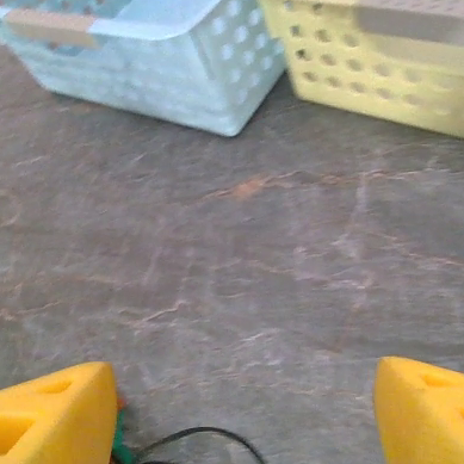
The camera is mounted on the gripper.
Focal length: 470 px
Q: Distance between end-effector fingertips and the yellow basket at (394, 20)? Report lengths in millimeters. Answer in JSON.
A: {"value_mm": 153}
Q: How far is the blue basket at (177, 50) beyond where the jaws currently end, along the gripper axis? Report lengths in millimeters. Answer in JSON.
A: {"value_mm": 166}
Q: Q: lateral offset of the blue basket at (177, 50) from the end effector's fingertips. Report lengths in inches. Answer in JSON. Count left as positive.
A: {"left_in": 1.2}
